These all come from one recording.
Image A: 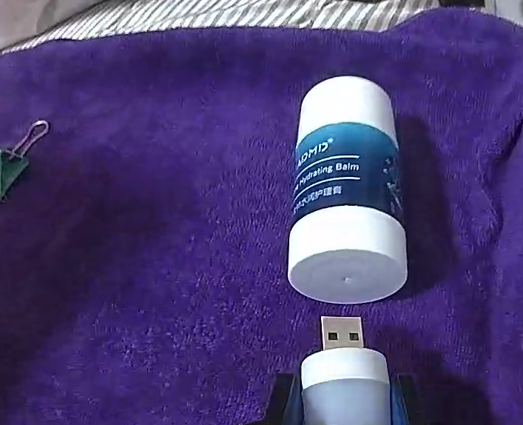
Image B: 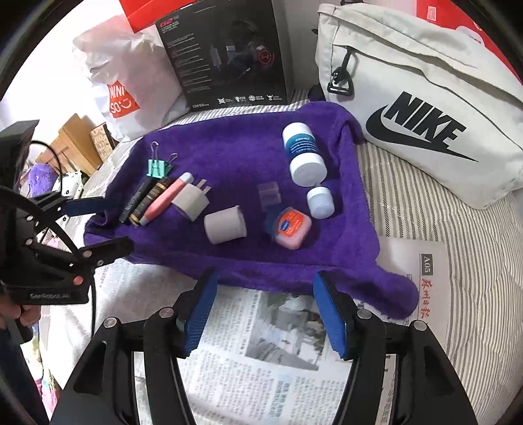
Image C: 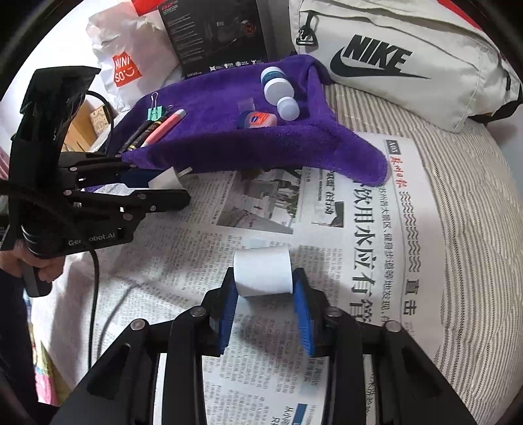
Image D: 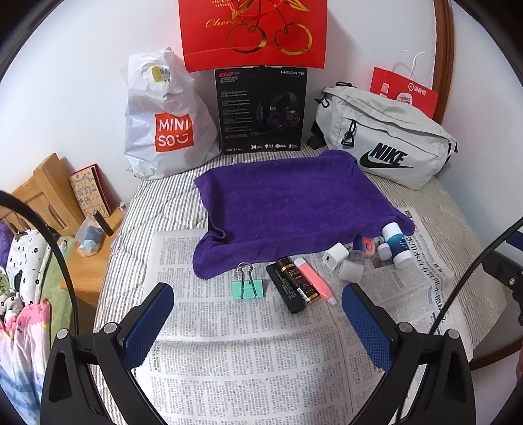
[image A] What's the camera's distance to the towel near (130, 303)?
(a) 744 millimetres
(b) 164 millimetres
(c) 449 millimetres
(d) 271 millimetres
b
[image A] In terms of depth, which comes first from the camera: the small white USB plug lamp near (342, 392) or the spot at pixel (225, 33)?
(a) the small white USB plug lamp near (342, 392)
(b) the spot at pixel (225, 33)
a
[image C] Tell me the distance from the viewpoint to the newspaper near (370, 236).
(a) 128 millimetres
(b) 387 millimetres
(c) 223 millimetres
a
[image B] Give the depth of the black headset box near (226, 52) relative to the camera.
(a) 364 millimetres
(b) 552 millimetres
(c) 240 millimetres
c
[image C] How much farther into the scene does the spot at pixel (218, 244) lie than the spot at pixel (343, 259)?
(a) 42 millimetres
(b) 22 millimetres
b
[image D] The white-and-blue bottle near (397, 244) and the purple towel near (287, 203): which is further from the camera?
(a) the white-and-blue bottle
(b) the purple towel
b
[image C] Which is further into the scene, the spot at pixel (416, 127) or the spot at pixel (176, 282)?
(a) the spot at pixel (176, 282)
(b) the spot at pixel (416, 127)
b
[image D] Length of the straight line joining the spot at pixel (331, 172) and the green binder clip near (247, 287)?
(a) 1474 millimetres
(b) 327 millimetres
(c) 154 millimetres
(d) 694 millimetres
b
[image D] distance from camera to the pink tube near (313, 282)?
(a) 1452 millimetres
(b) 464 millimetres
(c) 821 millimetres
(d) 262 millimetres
d
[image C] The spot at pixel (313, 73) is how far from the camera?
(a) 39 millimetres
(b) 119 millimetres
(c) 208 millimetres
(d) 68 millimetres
c
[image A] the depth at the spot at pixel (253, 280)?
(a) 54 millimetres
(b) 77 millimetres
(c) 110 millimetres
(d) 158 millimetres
d
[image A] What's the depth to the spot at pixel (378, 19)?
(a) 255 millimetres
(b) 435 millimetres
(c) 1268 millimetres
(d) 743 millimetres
a
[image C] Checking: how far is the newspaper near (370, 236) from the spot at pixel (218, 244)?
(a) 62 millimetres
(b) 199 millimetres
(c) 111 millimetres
c
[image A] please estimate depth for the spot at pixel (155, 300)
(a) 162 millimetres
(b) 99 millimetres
a
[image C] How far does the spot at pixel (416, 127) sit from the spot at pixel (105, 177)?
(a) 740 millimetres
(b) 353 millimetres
b
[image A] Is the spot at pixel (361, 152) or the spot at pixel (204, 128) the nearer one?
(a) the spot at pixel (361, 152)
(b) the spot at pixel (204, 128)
a
